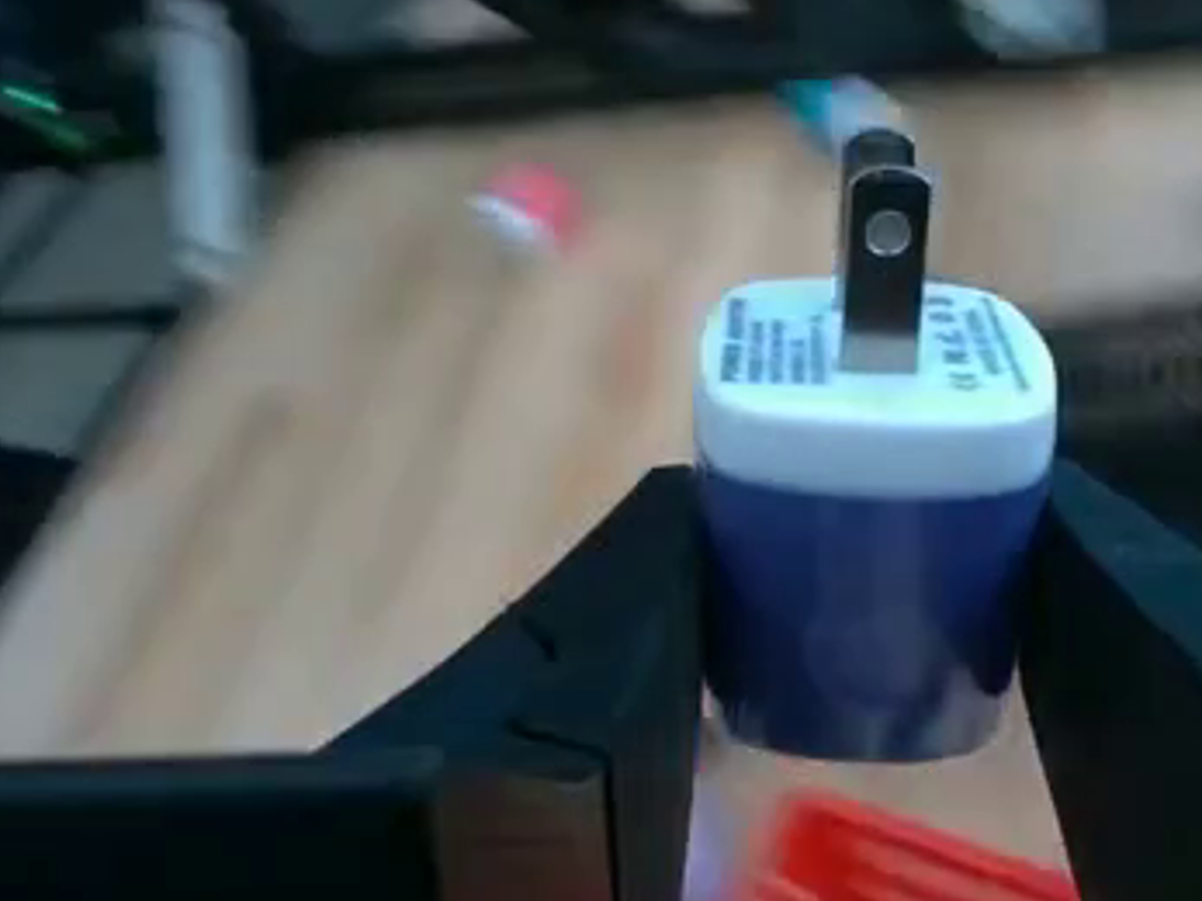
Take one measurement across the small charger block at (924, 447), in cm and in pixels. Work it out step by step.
True span ~ 2.8 cm
Edges: (697, 447), (1051, 447)
Span in the image = 1051 - 697 = 354 px
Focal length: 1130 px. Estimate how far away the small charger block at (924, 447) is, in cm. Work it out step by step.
Distance from the camera = focal length * true span / span in the image = 1130 * 2.8 / 354 = 8.9 cm
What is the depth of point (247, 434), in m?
0.517
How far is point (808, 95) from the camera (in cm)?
55.7
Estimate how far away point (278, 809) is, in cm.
3.5
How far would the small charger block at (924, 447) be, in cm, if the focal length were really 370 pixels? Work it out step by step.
Distance from the camera = focal length * true span / span in the image = 370 * 2.8 / 354 = 2.9 cm
